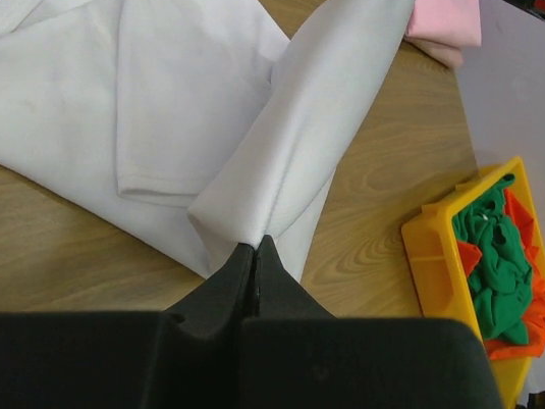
- nearer of the spot at pixel column 232, row 262 and the spot at pixel column 454, row 179: spot at pixel column 232, row 262
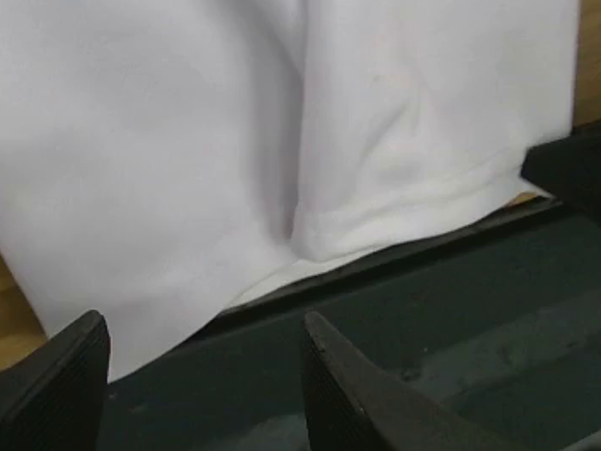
- nearer of the spot at pixel column 242, row 438 and the spot at pixel column 43, row 4: spot at pixel column 43, row 4
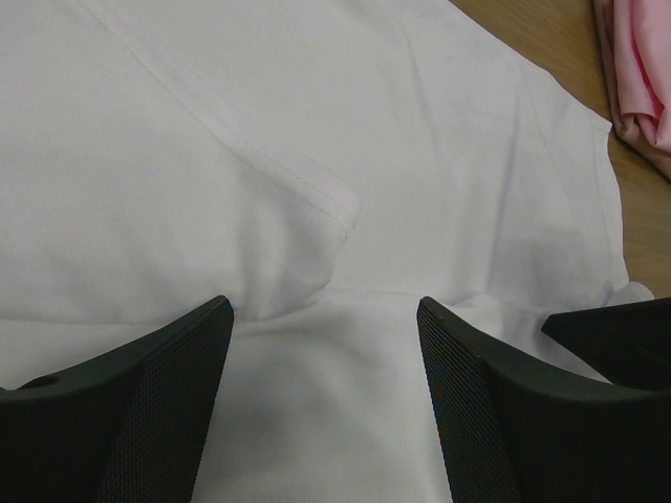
- nearer of the spot at pixel column 223, row 197 and the spot at pixel column 635, row 149: spot at pixel column 223, row 197
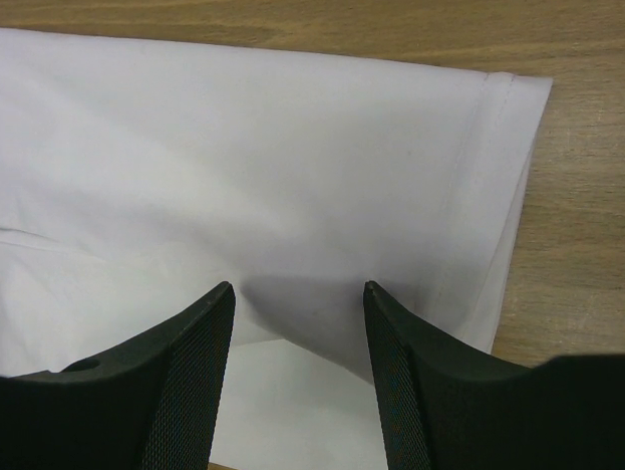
- nearer of the spot at pixel column 328, row 26 and the spot at pixel column 113, row 401: spot at pixel column 113, row 401
